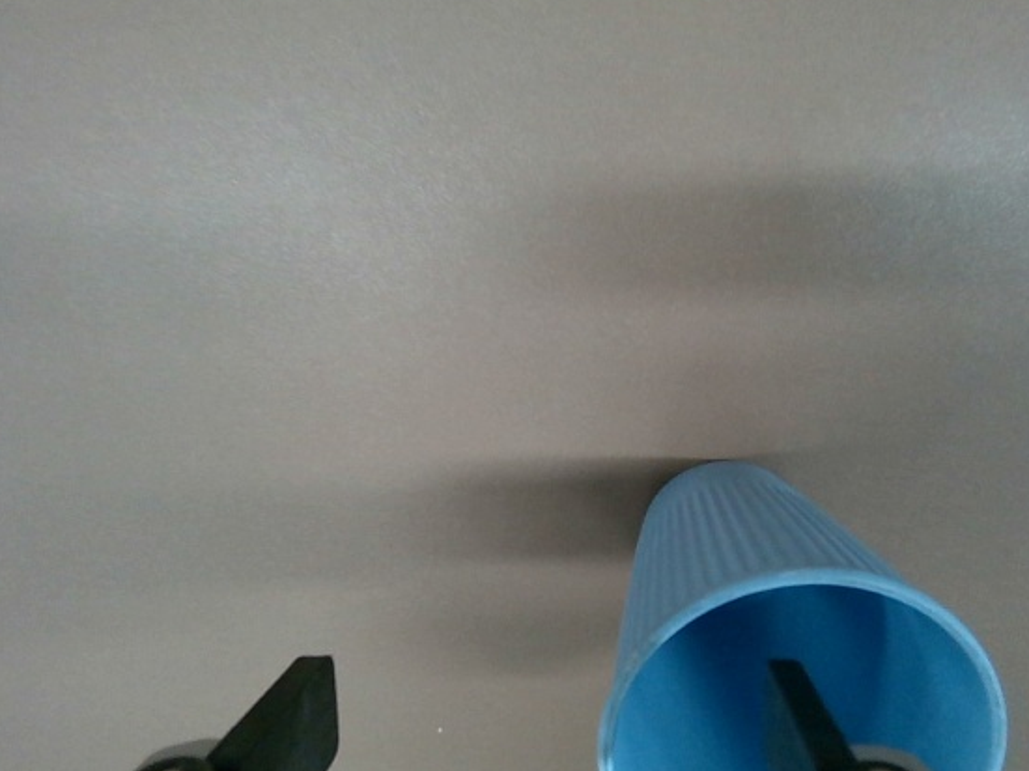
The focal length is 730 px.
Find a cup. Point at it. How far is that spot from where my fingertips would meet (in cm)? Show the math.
Where the fingertips would meet: at (548, 701), depth ≈ 16.4 cm
Cup: at (747, 579), depth ≈ 13.2 cm
Forward = object depth - fingertip depth = 13.2 - 16.4 = -3.2 cm
Right of the fingertips ≈ 3.8 cm
Down from the fingertips ≈ -3.4 cm
Total distance = √(forward² + right² + down²) = √((-3.2)² + 3.8² + (-3.4)²) = 6.0 cm
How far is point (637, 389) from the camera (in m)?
0.23
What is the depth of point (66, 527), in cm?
24.5
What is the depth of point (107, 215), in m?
0.22
